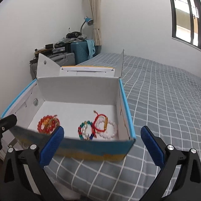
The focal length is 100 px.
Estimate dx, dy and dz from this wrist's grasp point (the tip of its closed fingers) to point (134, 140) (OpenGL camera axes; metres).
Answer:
(0.050, -0.029, -0.008)

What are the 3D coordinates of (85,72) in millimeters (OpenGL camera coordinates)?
(-93, 166, -550)

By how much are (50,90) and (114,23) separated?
1.25 m

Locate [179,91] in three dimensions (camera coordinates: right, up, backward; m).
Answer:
(0.607, 0.073, -0.540)

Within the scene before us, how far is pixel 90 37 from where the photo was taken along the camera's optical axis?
1.16m

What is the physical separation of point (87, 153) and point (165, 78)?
2.878ft

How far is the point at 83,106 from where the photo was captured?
0.38 m

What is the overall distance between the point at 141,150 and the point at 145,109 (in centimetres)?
18.6

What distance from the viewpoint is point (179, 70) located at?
0.82 meters

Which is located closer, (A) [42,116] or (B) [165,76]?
(A) [42,116]

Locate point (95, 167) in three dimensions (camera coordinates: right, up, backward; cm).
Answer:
(-1.5, -16.3, -19.0)

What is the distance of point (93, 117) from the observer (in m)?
0.33

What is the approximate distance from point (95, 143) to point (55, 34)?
121.6 centimetres

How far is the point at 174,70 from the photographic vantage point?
821mm

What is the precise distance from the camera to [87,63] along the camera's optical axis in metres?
0.96

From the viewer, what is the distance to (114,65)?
942 millimetres

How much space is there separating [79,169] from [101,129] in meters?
0.14

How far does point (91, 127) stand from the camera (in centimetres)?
29.2

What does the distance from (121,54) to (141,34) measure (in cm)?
98.4

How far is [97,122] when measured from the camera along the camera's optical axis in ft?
1.01

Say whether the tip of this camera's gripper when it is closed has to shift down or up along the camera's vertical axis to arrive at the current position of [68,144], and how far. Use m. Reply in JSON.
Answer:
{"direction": "down", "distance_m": 0.045}

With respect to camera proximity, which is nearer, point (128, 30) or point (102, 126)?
point (102, 126)

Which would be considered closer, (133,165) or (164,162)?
(164,162)

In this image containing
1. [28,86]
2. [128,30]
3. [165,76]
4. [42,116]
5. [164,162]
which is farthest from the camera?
[128,30]

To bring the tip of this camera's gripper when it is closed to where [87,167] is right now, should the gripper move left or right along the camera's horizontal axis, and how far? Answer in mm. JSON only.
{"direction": "left", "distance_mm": 38}

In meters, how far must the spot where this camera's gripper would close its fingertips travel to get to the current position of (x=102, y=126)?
0.17

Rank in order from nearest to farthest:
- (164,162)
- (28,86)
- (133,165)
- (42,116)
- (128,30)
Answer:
1. (164,162)
2. (133,165)
3. (28,86)
4. (42,116)
5. (128,30)
